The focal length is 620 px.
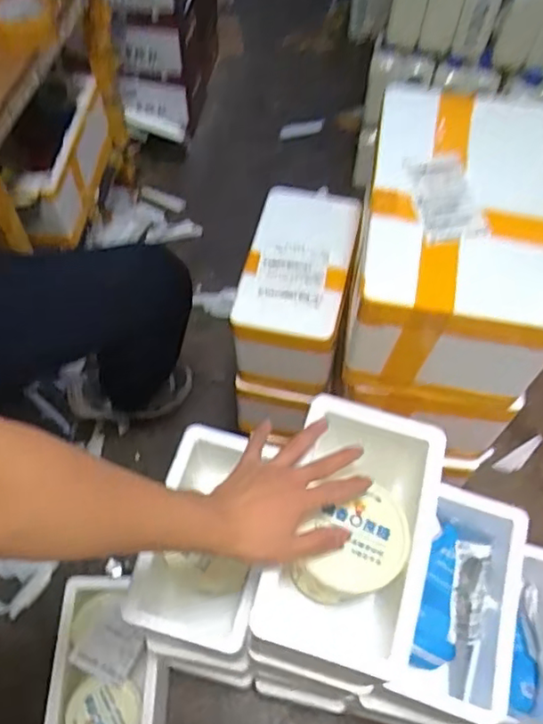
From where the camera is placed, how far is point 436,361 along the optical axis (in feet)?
2.390

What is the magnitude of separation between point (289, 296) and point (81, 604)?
60.7 centimetres

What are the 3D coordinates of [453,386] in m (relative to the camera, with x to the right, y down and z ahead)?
(0.227, 0.031, 0.774)

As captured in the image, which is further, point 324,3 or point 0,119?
point 324,3

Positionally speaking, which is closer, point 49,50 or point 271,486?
point 271,486

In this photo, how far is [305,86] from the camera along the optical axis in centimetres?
176.5

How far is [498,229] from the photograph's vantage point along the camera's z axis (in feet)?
2.286

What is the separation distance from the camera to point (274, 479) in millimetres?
561

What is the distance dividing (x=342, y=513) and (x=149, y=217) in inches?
46.89

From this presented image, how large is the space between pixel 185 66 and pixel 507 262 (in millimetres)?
1244

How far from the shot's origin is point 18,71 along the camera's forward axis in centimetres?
102.9

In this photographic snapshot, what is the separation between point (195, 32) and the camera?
1.651 m

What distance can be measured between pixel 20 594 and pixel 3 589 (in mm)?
35

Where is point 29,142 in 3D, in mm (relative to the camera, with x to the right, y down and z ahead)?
(-555, -502, 1464)

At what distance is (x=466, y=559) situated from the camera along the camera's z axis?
823 mm

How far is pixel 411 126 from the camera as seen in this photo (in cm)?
81.7

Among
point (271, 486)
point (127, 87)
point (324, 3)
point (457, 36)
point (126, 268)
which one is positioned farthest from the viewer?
point (324, 3)

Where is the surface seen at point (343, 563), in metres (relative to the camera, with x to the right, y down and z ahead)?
(0.070, 0.196, 0.598)

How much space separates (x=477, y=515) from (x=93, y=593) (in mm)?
630

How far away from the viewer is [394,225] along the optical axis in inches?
28.46

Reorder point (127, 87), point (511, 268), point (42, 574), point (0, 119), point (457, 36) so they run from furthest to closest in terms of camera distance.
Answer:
point (127, 87)
point (457, 36)
point (42, 574)
point (0, 119)
point (511, 268)

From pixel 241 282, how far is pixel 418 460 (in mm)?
369

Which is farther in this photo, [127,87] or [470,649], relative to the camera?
[127,87]
